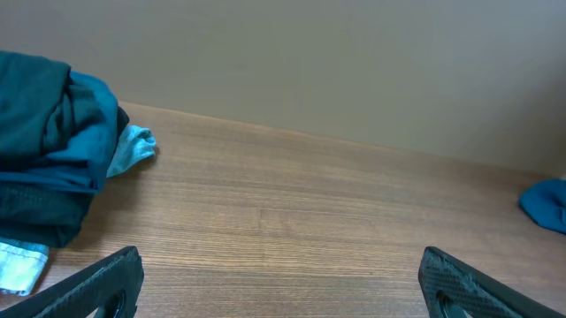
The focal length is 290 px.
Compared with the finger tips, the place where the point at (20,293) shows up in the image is lower.
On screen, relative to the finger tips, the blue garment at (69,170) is higher.
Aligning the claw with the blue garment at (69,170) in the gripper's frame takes 18.9 cm to the left and 4.8 cm down.
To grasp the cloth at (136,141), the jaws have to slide left.
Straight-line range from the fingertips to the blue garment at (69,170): 24.7 cm.
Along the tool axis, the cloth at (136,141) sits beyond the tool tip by 29.2 cm.
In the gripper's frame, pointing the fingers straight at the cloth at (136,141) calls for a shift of 20.1 cm to the left and 7.9 cm down.
